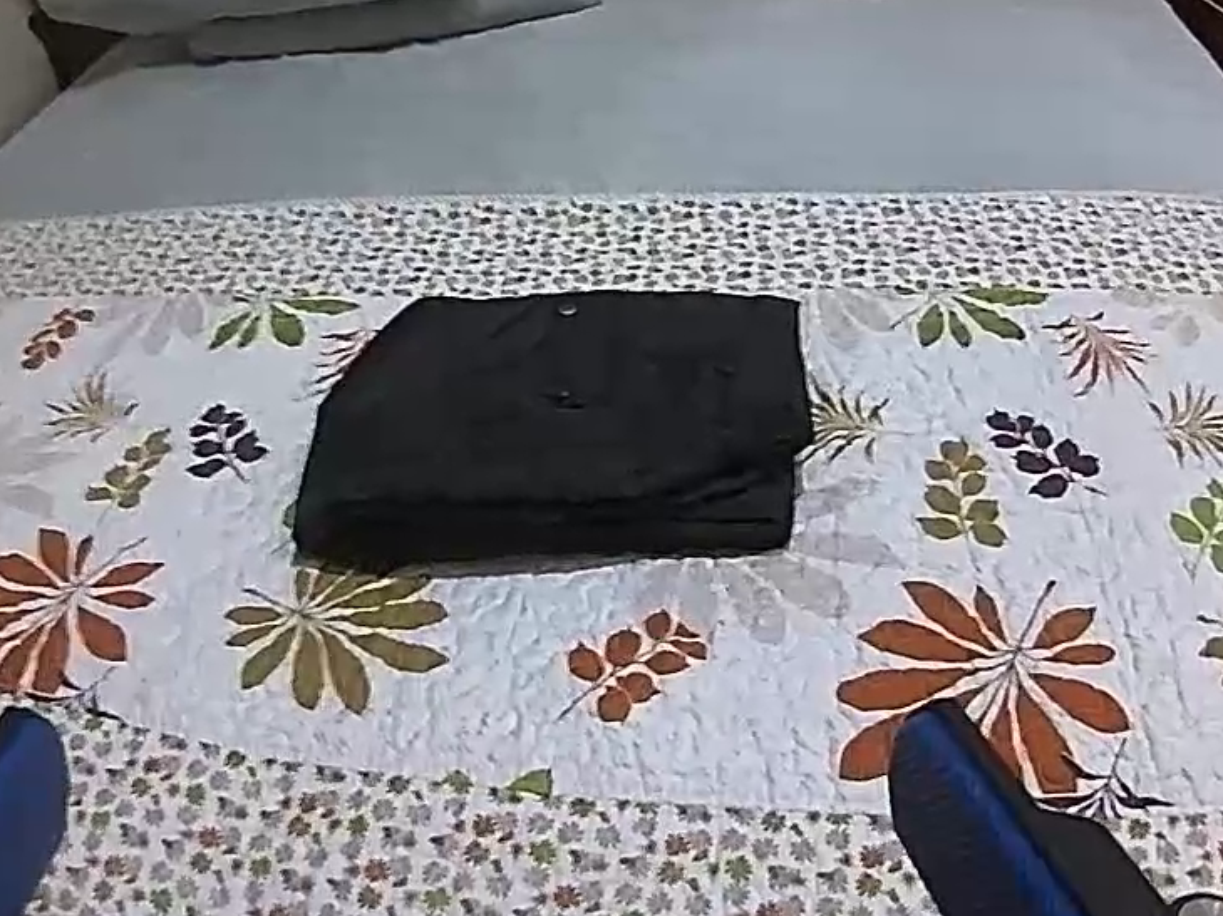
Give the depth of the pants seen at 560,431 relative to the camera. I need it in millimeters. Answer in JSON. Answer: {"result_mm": 647}
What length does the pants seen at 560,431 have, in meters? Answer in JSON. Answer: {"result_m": 0.326}
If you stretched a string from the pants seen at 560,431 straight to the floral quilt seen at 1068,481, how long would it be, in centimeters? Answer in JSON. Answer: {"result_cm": 34.4}
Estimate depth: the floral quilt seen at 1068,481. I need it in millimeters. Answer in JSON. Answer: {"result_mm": 604}
